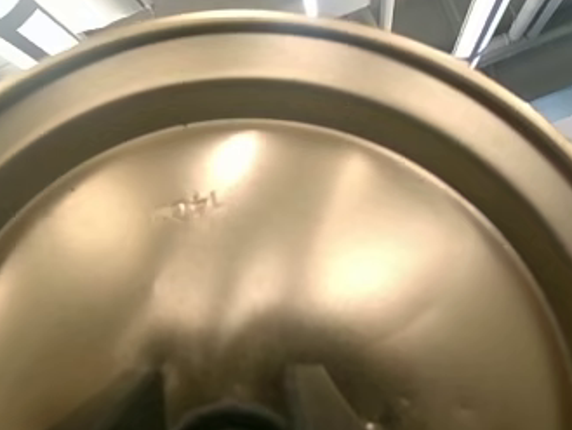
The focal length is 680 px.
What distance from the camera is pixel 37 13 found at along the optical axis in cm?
229.5

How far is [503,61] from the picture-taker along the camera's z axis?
5692 millimetres

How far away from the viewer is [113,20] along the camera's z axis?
290.9 cm

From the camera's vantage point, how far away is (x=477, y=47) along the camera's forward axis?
15.100ft

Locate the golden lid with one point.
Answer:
[261,248]
